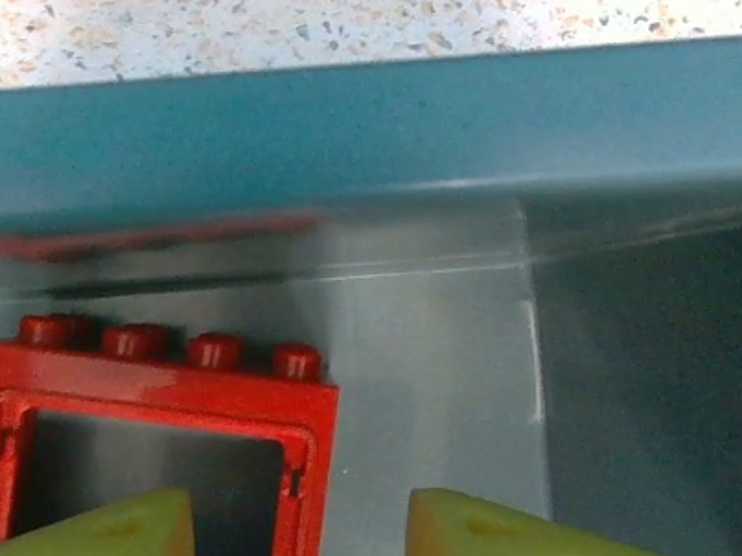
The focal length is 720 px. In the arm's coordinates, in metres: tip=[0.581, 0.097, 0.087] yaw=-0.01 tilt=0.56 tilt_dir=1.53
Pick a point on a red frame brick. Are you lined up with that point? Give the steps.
Red frame brick: at (159, 415)
Where the gripper would land: (294, 472)
Gap right in the picture ≈ -0.024 m
Gap up in the picture ≈ 0.010 m
Picture right, in the arm's axes = (cos(yaw), sin(yaw)) = (cos(-0.01), sin(-0.01)) = (1.000, -0.010)
Picture up, in the arm's axes = (-sin(yaw), cos(yaw)) = (0.010, 1.000)
Move = gap right * picture right + gap up * picture up = -0.024 * (1.000, -0.010) + 0.010 * (0.010, 1.000) = (-0.024, 0.010) m
Goal = tip + move = (0.581, 0.097) + (-0.024, 0.010) = (0.557, 0.107) m
Distance to move = sqrt((-0.024)^2 + 0.010^2) = 0.026 m
Lined up (within 0.02 m)? 0.026 >= 0.02, so no
